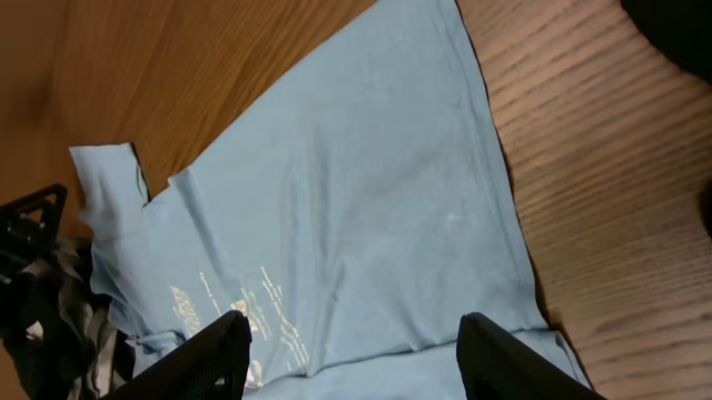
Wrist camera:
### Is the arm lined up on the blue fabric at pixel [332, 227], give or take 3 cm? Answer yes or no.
no

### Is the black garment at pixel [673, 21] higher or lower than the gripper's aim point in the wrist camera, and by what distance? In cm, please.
up 7.6 cm

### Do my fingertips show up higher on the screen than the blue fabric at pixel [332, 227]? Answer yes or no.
no

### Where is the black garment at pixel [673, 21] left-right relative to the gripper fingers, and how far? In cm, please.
right 13.4 cm

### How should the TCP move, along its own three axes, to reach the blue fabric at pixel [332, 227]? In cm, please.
left 1.8 cm, down 7.4 cm and forward 18.8 cm

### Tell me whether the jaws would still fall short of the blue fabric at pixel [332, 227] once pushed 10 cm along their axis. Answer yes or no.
yes

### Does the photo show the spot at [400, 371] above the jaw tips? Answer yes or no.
no

